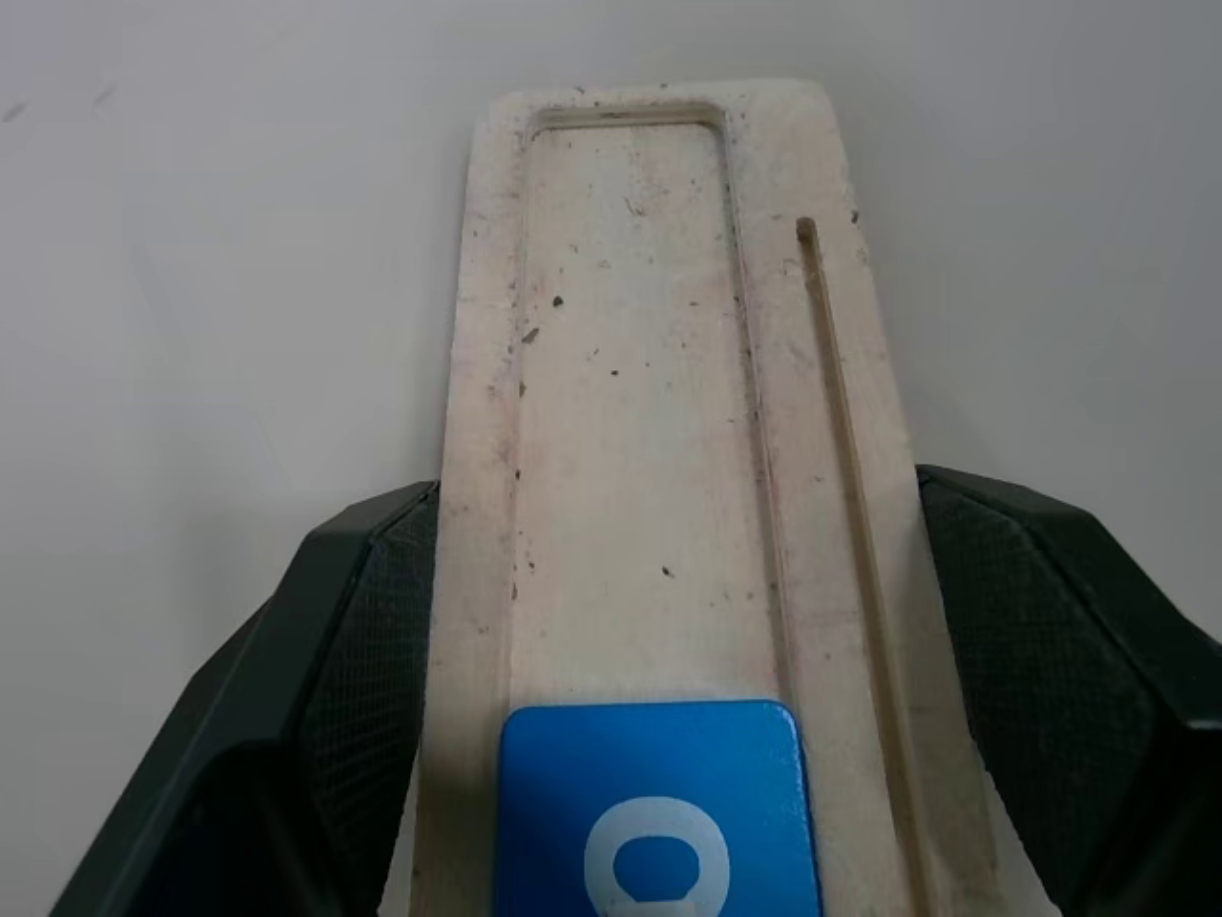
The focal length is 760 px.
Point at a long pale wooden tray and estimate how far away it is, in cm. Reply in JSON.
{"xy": [680, 511], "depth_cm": 9.8}
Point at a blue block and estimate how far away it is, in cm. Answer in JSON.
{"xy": [638, 803], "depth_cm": 7.8}
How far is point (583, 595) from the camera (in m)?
0.094
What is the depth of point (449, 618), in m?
0.091
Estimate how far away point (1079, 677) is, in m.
0.066
